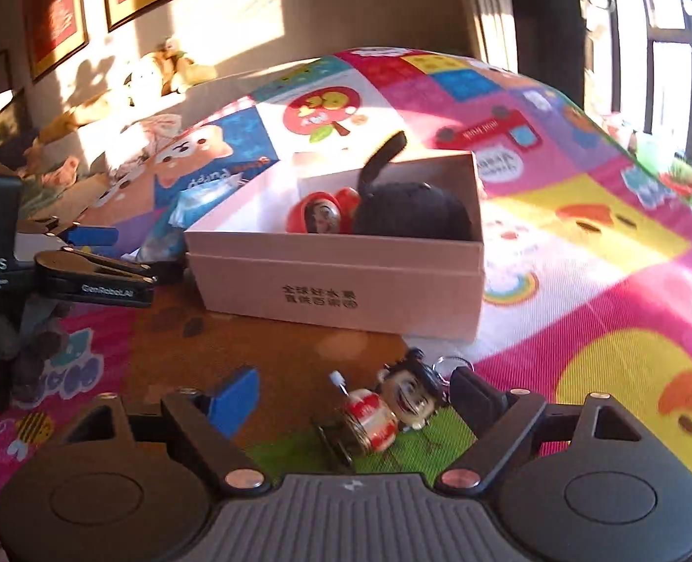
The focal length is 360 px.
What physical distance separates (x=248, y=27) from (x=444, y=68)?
1.16 m

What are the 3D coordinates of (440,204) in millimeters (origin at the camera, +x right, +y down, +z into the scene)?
(61, -50, 229)

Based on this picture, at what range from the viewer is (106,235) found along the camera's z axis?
0.30 meters

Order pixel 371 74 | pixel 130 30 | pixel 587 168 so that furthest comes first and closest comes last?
pixel 130 30 → pixel 371 74 → pixel 587 168

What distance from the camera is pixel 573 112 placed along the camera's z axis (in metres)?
0.47

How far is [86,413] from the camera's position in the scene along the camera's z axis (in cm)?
7.0

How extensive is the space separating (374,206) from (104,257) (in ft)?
0.64

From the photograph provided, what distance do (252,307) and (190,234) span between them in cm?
6.7

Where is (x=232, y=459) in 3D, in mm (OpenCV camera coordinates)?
(-22, 34, 61)

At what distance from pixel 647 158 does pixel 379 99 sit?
2435 millimetres

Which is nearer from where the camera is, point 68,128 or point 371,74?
point 371,74

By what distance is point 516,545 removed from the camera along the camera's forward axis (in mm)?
38

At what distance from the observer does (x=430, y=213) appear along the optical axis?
0.23 metres

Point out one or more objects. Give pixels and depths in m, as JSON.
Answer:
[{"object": "black plush toy", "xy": [411, 212], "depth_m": 0.230}, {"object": "red toy", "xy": [323, 215], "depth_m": 0.299}, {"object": "pale cardboard box", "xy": [347, 291], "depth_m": 0.218}, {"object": "small doll keychain", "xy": [387, 409], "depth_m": 0.155}]

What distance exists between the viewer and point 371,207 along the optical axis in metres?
0.25

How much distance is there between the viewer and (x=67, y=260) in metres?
0.19

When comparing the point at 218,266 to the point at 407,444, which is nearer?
the point at 407,444

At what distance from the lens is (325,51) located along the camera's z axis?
127.0cm
